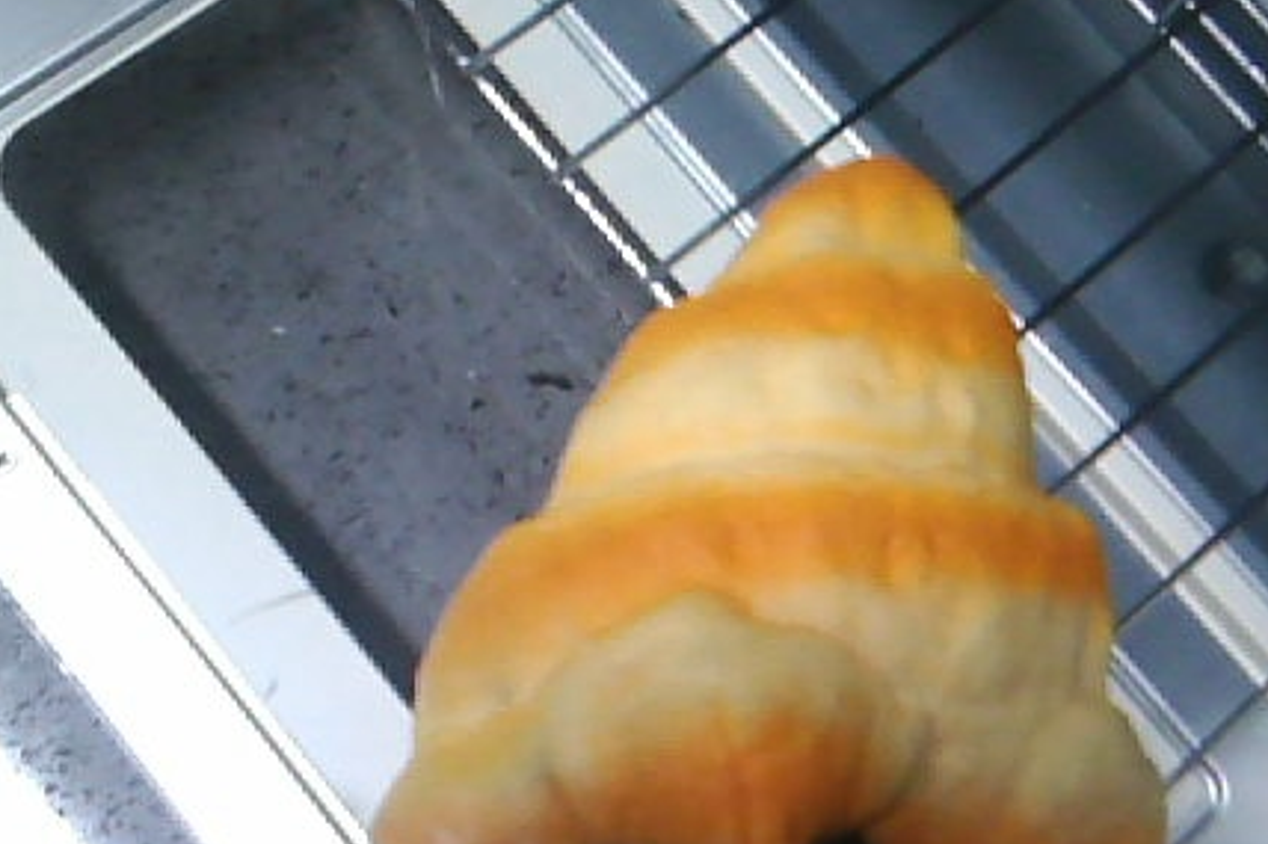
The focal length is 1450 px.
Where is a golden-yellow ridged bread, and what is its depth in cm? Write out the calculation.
Pixel: (795, 608)
Opposite edges: (432, 649), (1110, 633)
Size in pixels = √((1110 - 432)² + (649 - 633)²) = 678 px
Physical size ≈ 6.2 cm
Depth = focal length × physical size / size in pixels = 1450 × 6.2 / 678 = 13.3 cm
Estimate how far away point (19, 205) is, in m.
0.269
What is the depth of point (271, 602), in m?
0.254
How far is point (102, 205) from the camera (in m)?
0.295
